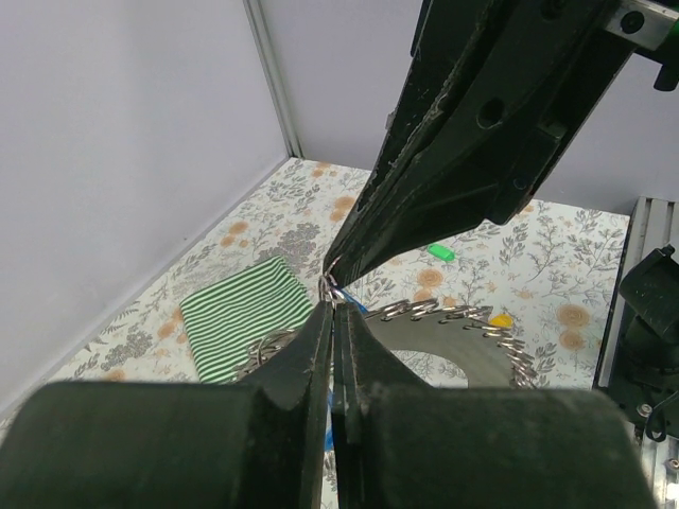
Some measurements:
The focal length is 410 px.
In camera coordinates, the point at <386, 25> has a depth of 72.0 cm.
The z-distance from the camera to the point at <662, 280> is 40.3 cm.
In the real scene, the point at <286, 317> and the point at <428, 62> are separated by 52.3 cm, point to point.
